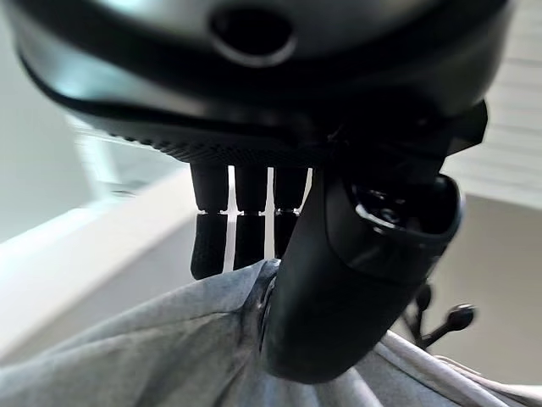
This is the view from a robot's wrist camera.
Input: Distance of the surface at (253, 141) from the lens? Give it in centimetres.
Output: 6.3 cm
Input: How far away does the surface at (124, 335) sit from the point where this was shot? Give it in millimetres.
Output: 109 mm
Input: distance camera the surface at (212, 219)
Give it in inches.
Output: 5.5 in
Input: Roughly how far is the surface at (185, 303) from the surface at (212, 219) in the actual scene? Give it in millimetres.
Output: 45 mm
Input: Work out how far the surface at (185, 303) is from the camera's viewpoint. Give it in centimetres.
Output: 11.9 cm
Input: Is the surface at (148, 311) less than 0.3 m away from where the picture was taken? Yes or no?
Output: yes
